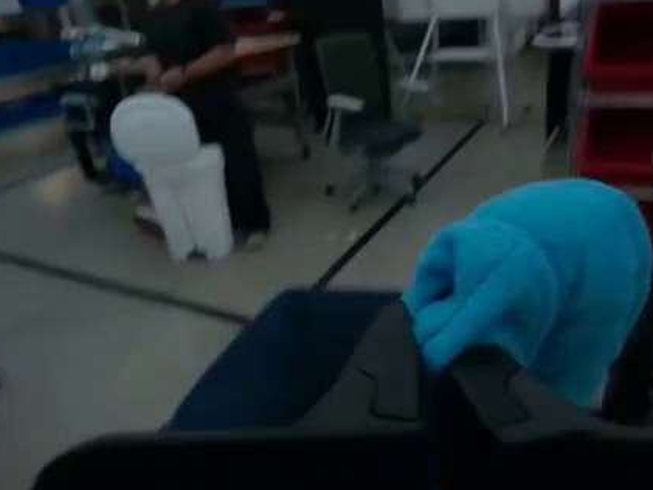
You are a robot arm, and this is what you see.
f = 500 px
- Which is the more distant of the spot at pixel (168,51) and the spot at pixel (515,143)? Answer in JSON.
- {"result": "spot at pixel (515,143)"}
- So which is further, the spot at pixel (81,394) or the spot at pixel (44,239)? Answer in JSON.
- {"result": "spot at pixel (44,239)"}
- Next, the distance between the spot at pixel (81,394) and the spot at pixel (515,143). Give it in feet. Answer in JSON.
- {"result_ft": 11.4}
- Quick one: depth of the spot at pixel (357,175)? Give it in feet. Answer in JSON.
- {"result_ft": 12.6}
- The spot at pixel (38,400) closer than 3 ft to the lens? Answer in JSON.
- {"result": false}
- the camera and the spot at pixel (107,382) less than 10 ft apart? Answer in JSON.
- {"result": true}
